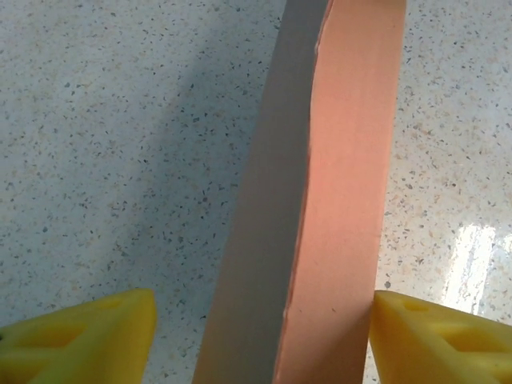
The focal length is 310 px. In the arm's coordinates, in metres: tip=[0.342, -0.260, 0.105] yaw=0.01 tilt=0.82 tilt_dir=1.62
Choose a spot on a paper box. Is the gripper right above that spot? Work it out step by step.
Paper box: pixel (289, 318)
Where the gripper would land: (260, 305)
Gap right in the image ≈ 0.008 m
Gap up in the image ≈ -0.002 m
Image right, in the arm's axes = (cos(yaw), sin(yaw)) = (cos(0.01), sin(0.01)) = (1.000, 0.010)
Image up, in the arm's axes = (-sin(yaw), cos(yaw)) = (-0.010, 1.000)
Move = gap right * image right + gap up * image up = 0.008 * (1.000, 0.010) + (-0.002) * (-0.010, 1.000) = (0.008, -0.002) m
Goal = tip + move = (0.342, -0.260) + (0.008, -0.002) = (0.350, -0.262) m
Distance to move = sqrt(0.008^2 + (-0.002)^2) = 0.008 m
Lined up (within 0.02 m)? 0.008 < 0.02, so yes
